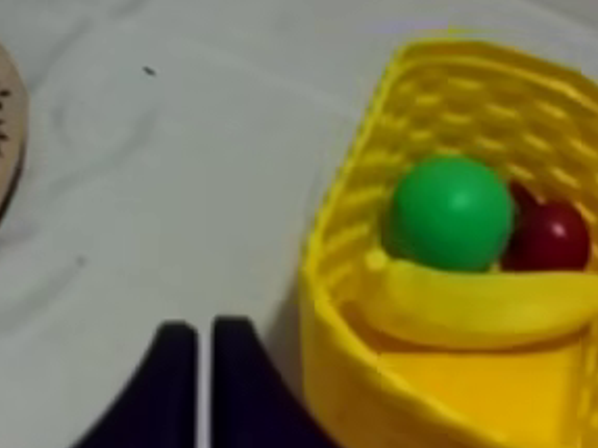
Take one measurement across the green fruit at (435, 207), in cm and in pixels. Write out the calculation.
Actual size ≈ 6.4 cm
Edges: (394, 194), (511, 232)
Size in pixels = √((511 - 394)² + (232 - 194)²) = 123 px
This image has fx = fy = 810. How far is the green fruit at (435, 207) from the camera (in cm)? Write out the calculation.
Distance from the camera = focal length × actual size / size in pixels = 810 × 6.4 / 123 = 42.1 cm
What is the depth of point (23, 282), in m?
0.384
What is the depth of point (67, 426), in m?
0.338
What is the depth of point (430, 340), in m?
0.383
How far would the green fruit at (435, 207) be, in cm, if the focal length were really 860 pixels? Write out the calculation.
Distance from the camera = focal length × actual size / size in pixels = 860 × 6.4 / 123 = 44.7 cm
